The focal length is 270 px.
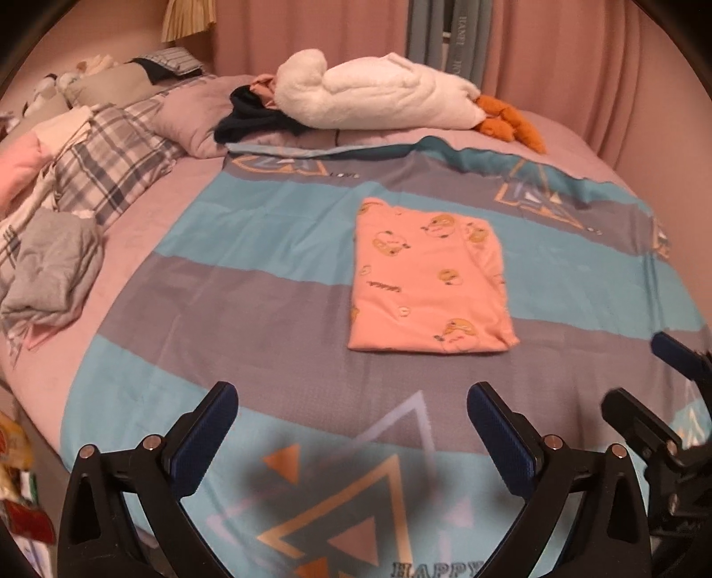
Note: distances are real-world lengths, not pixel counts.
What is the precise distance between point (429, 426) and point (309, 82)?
0.65 meters

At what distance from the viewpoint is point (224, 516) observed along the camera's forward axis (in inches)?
6.28

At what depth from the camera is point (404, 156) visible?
21.22 inches

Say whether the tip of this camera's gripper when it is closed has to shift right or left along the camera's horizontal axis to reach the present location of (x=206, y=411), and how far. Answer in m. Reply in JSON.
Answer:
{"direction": "left", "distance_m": 0.053}

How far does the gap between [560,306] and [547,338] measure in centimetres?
7.3

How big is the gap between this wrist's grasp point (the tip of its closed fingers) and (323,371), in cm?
13.1

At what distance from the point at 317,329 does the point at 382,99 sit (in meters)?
0.50

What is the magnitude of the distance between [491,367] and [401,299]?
12.0 centimetres

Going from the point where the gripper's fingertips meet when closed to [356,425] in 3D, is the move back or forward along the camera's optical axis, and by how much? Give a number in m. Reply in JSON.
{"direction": "forward", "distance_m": 0.091}

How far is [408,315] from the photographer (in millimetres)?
278

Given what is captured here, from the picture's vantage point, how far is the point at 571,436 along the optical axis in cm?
19.6

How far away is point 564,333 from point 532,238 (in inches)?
7.94

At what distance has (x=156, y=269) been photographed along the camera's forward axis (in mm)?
340

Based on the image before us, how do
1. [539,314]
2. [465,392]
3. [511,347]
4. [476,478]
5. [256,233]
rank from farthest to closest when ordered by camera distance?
[256,233] > [539,314] > [511,347] > [465,392] > [476,478]

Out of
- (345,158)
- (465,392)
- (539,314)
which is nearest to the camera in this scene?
(465,392)

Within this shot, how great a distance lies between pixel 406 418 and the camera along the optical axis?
225 mm

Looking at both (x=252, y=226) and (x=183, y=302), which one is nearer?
(x=183, y=302)

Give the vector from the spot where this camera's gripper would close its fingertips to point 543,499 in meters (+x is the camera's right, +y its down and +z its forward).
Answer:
(0.046, 0.012, -0.089)

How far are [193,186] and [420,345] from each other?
23.75 inches

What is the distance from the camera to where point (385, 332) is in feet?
0.87

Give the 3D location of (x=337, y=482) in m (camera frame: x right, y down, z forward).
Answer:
(-0.014, 0.143, 0.189)

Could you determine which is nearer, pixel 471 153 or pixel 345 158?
pixel 471 153

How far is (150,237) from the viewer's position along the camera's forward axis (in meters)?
0.40

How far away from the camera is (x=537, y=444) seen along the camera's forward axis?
0.06 m

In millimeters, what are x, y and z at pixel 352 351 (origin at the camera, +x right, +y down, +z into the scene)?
(-3, 45, 269)

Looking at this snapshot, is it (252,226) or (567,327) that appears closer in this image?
(567,327)

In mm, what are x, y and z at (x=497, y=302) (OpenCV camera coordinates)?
(156, -4, 274)
